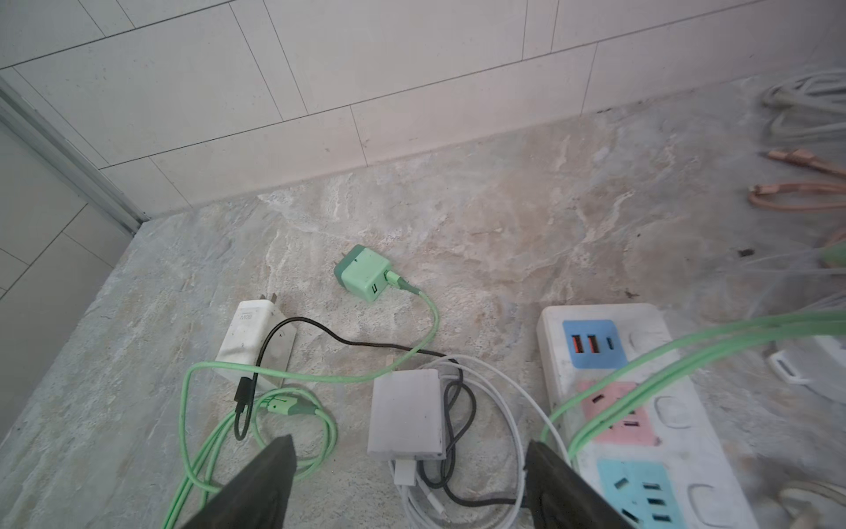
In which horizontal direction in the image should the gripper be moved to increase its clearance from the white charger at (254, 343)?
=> Right.
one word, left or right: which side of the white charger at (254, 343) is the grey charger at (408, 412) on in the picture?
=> Right.
